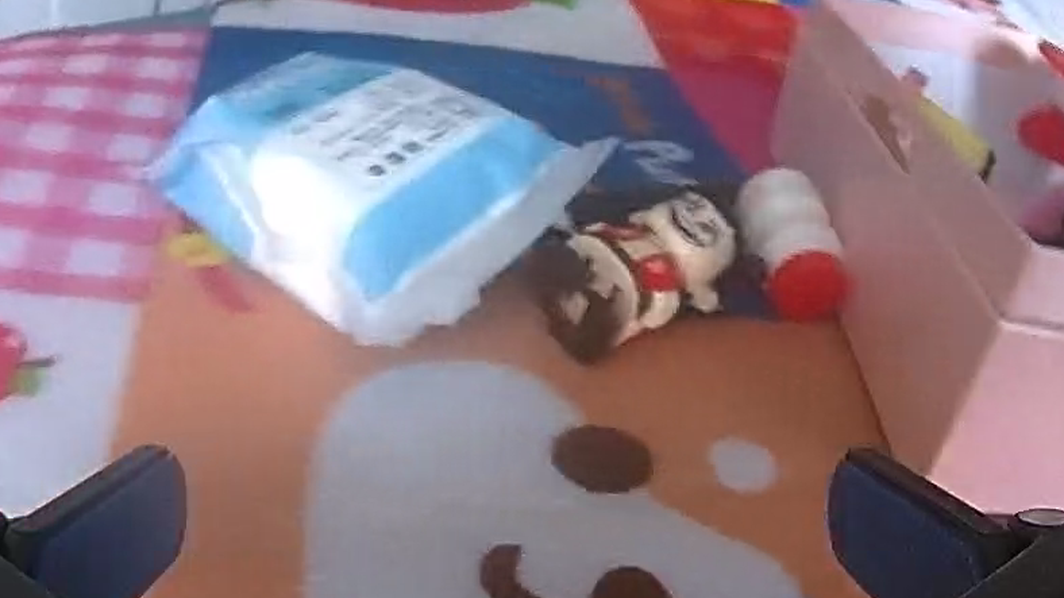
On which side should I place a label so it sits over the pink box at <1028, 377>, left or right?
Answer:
Right
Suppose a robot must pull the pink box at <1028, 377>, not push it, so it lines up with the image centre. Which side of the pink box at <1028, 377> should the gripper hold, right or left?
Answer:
Left
